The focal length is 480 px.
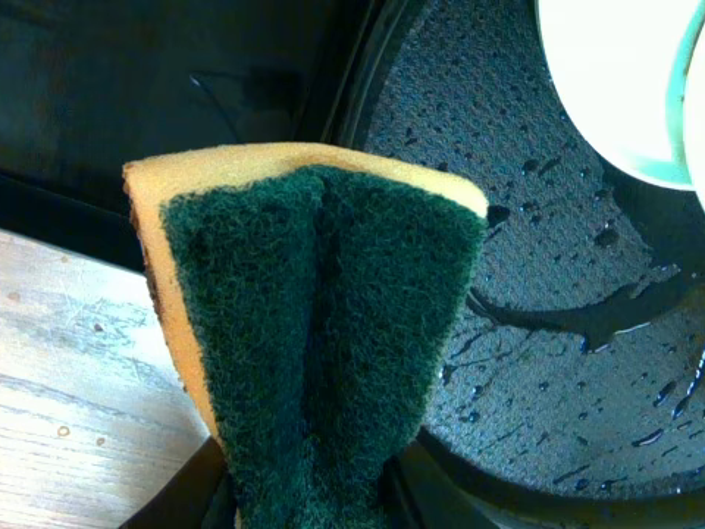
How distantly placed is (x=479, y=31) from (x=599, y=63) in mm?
50

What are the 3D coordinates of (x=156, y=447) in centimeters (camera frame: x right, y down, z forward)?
(-10.2, 9.5, 23.8)

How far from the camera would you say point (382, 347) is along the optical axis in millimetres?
66

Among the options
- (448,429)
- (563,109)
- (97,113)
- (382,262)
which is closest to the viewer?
(382,262)

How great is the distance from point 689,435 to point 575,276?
0.428 ft

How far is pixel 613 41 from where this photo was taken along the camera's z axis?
0.633 feet

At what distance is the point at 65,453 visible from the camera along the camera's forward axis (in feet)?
0.754

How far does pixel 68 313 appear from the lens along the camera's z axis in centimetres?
20.6

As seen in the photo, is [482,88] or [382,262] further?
[482,88]

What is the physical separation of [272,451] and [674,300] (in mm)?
247

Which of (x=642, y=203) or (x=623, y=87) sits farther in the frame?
(x=642, y=203)

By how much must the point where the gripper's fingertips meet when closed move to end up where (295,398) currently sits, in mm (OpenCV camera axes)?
(1, -15, -26)

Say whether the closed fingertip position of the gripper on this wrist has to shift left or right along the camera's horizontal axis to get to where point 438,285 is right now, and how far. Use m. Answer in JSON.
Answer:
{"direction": "right", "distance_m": 0.021}

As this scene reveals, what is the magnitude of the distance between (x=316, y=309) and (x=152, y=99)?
0.509 ft

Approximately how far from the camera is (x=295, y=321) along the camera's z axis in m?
0.064

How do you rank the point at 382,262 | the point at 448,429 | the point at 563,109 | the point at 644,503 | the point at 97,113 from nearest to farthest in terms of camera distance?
1. the point at 382,262
2. the point at 97,113
3. the point at 563,109
4. the point at 448,429
5. the point at 644,503

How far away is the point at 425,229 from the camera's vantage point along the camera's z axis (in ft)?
0.204

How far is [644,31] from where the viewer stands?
19.1 cm

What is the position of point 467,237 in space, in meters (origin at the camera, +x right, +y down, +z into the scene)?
(0.015, -0.004, 0.064)

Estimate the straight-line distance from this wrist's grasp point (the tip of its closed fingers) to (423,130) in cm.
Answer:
14.4

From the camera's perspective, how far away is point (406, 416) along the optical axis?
0.070 m

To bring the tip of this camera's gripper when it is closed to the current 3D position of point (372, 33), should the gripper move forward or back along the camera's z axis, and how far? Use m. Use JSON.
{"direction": "forward", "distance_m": 0.089}

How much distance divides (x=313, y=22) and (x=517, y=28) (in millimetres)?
80

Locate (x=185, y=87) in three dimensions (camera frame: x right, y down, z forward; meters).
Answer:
(-0.066, -0.070, 0.183)

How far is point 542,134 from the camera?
208mm

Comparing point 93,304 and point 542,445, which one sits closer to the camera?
point 93,304

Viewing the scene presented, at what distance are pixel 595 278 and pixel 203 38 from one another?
8.03 inches
